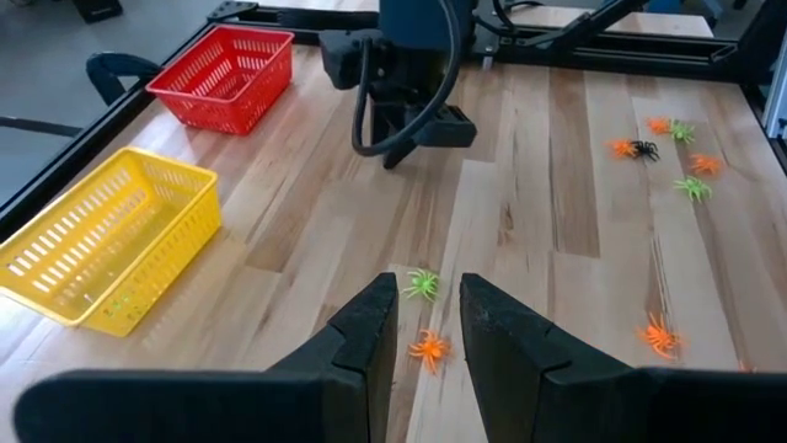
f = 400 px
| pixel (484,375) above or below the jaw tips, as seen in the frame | below |
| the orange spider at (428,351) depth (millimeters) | 296 |
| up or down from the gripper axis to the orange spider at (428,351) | down |
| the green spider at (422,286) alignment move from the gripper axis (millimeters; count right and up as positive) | (11, -105) |
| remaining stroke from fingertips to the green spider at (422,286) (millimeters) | 197 |
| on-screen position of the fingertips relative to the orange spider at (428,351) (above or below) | above |
